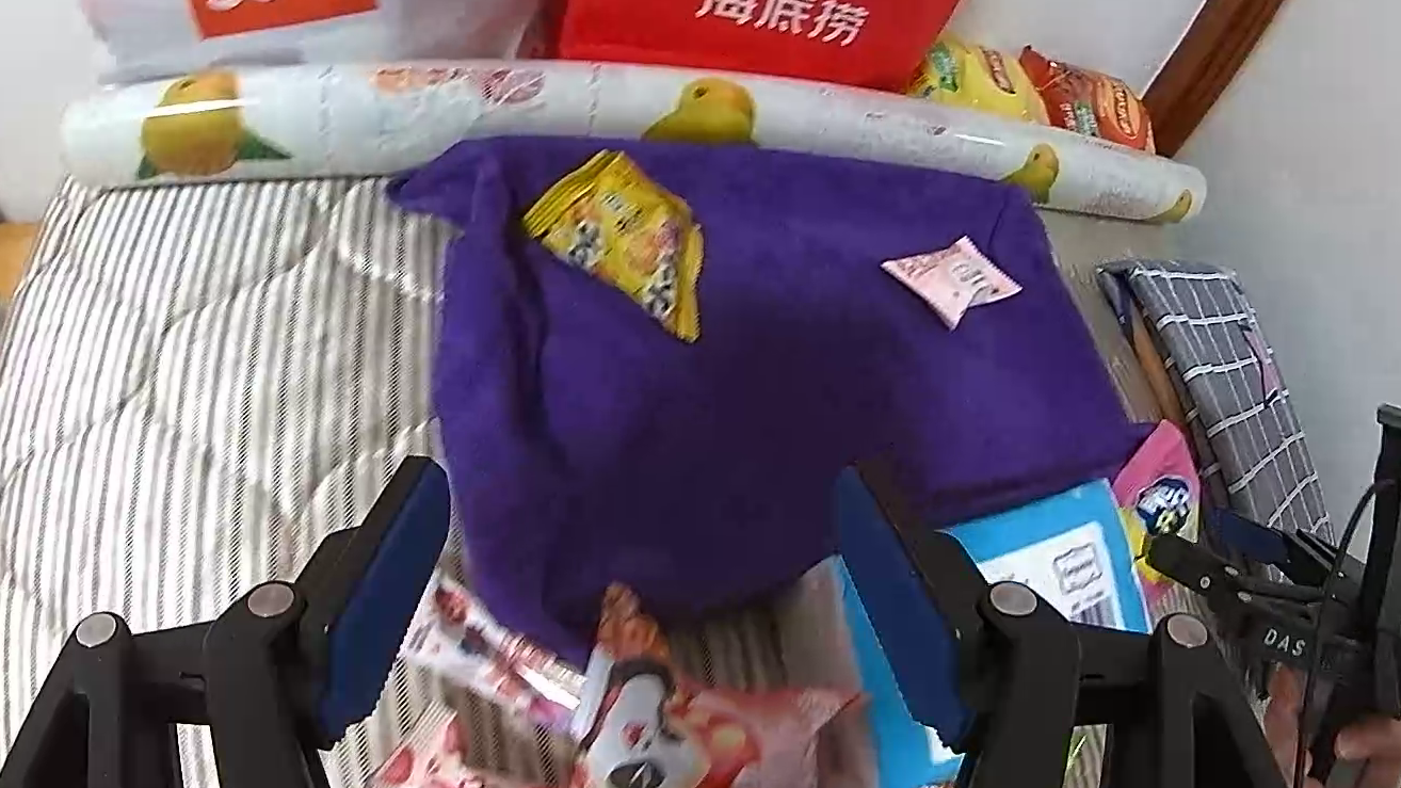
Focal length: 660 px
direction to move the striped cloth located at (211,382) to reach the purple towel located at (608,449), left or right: right
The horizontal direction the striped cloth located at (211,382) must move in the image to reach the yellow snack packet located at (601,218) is right.
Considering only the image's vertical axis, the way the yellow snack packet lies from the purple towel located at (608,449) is up.
